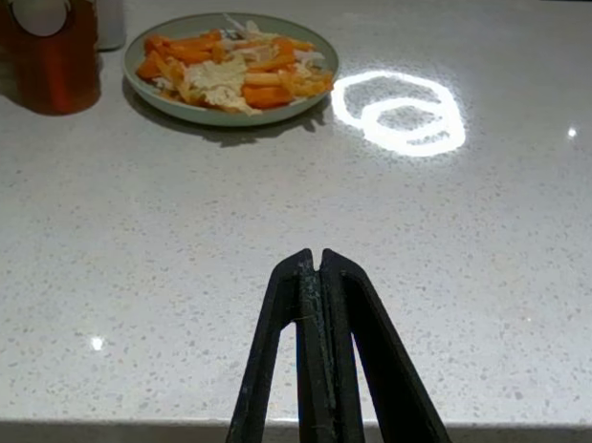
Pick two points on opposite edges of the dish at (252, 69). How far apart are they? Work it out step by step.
Actual size ≈ 20.0 cm
Edge pixels: (123, 69), (337, 69)
Apparent size = 337 − 123 = 214 px
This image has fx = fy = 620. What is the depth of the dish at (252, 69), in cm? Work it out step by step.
Distance from the camera = focal length × actual size / apparent size = 620 × 20.0 / 214 = 57.9 cm
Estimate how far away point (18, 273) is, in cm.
40.6
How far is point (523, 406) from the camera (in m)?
0.347
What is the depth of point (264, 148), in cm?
51.7
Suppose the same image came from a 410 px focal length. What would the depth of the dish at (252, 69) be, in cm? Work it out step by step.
Distance from the camera = focal length × actual size / apparent size = 410 × 20.0 / 214 = 38.3 cm
